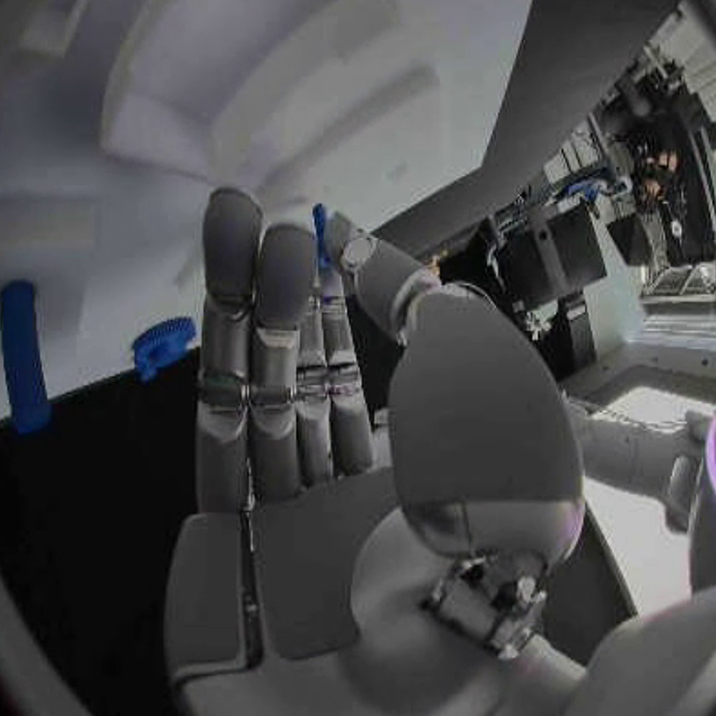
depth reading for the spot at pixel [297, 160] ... 9.3 cm.
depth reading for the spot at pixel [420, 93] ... 8.1 cm.
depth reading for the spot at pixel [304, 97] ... 6.4 cm.
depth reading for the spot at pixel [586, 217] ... 67.3 cm.
